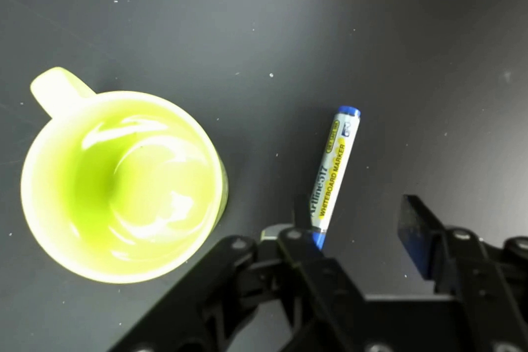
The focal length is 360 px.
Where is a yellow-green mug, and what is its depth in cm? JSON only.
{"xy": [124, 187], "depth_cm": 24.6}
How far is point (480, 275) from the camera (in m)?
0.10
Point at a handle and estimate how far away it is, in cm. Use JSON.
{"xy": [58, 89], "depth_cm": 18.4}
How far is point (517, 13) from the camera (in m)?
0.30
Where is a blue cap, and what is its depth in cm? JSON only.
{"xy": [348, 110], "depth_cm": 25.9}
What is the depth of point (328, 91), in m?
0.28
